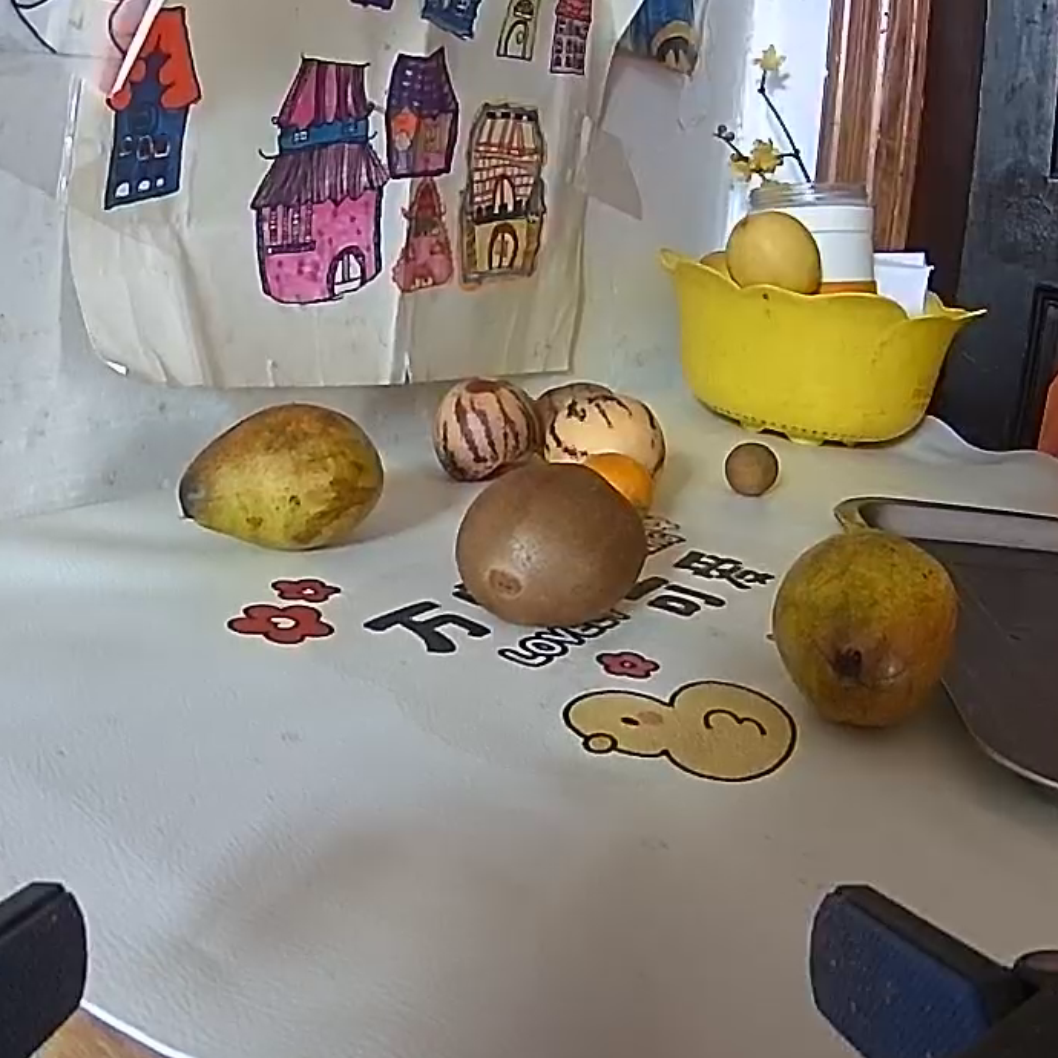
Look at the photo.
- In this wrist-camera image, is the pale yellow round fruit at column 773, row 250 farther from the camera than the brown round fruit at column 552, row 548 or closer to it?
- Farther
- Given that the yellow plastic bowl at column 841, row 361 won't move, must the brown round fruit at column 552, row 548 go left or right to reach it?
- Right
- where is the pale yellow round fruit at column 773, row 250 relative to the yellow plastic bowl at column 841, row 361 in camera left/right, up/down, forward/back terms? Use m.
- Left 0.046 metres, then up 0.059 metres, then back 0.023 metres
